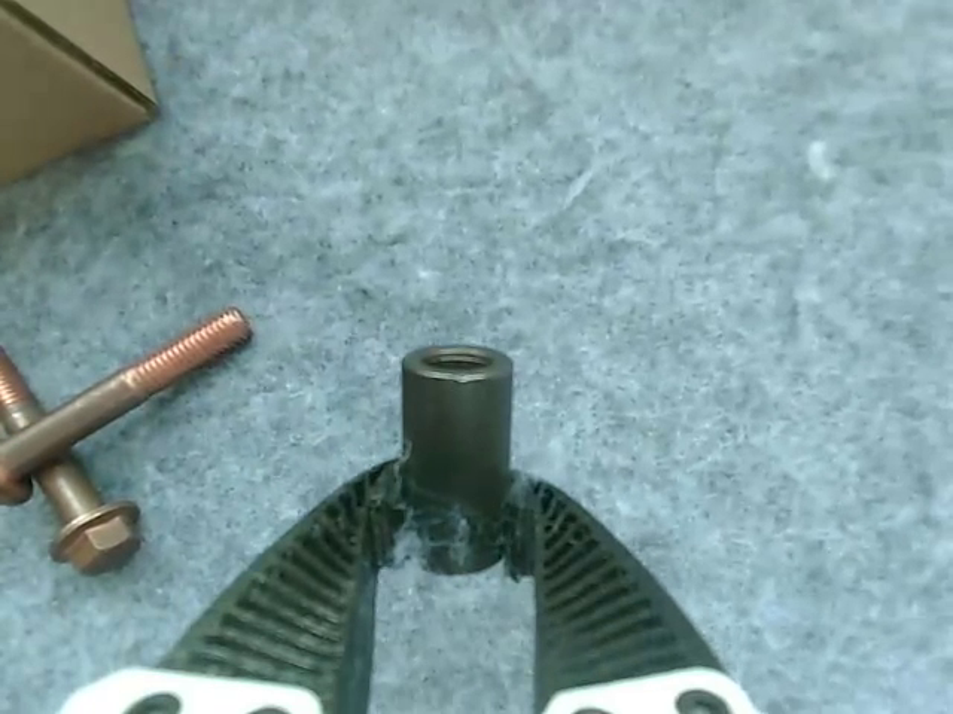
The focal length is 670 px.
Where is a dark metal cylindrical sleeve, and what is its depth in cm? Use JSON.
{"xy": [457, 387], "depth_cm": 10.8}
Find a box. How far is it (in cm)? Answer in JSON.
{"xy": [75, 75], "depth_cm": 15.5}
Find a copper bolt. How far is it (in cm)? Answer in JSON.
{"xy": [116, 394], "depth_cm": 16.1}
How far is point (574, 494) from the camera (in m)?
0.154
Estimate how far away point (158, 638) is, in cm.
16.7
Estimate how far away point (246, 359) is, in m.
0.170
